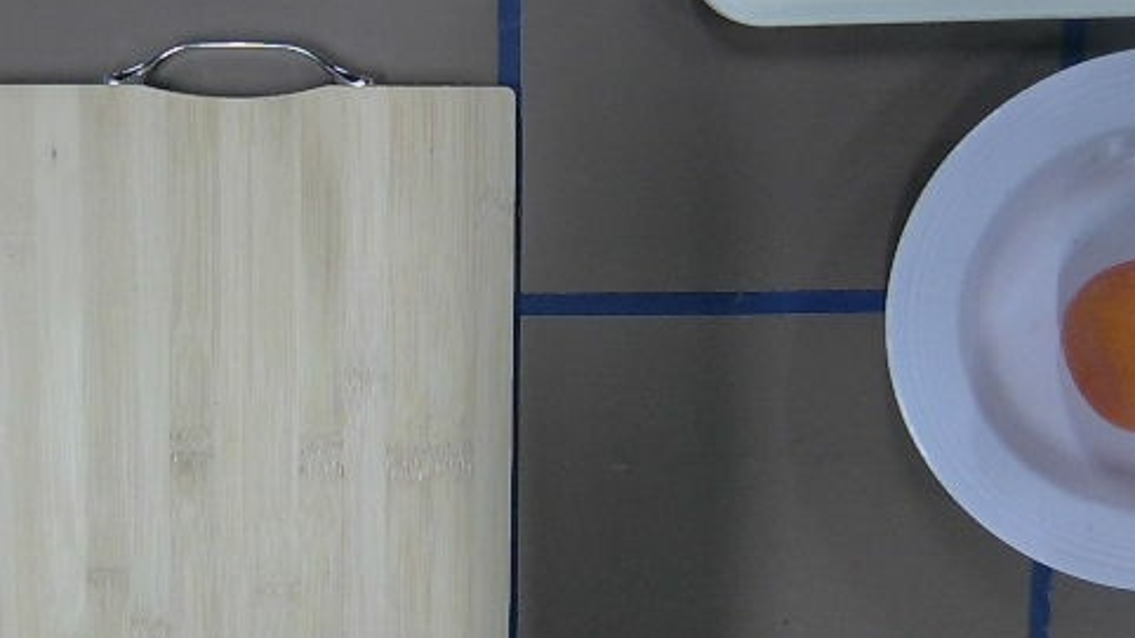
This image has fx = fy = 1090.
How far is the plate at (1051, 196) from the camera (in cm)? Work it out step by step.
Actual span ≈ 19.2 cm
Edges: (1026, 92), (1026, 554)
Span in the image = 554 - 92 = 462 px
Depth = focal length · actual span / span in the image = 1090 · 19.2 / 462 = 45.3 cm
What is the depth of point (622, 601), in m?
0.498
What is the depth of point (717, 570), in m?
0.495
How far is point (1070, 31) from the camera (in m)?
0.468
